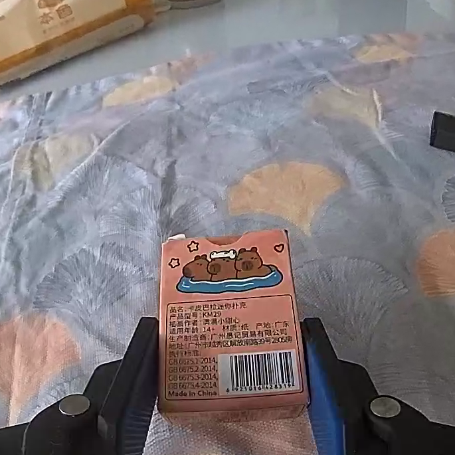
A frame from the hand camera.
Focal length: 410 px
how wide would u say the pink box is
3.9 cm.
Distance of the pink box from the lens?
10.7 cm.
